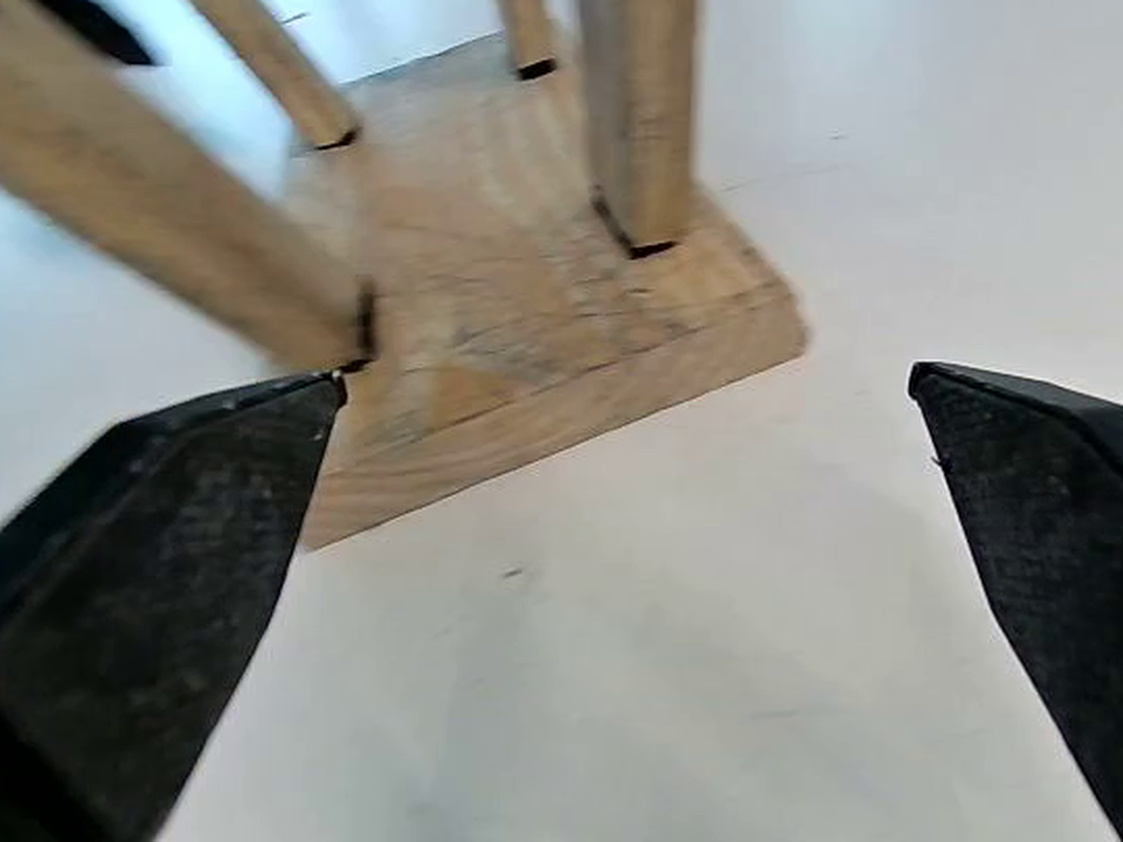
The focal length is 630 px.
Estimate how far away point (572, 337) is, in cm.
16.2
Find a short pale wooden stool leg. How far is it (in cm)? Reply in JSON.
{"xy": [317, 123], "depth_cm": 25.5}
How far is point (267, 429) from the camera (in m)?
0.079
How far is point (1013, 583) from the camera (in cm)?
7.7
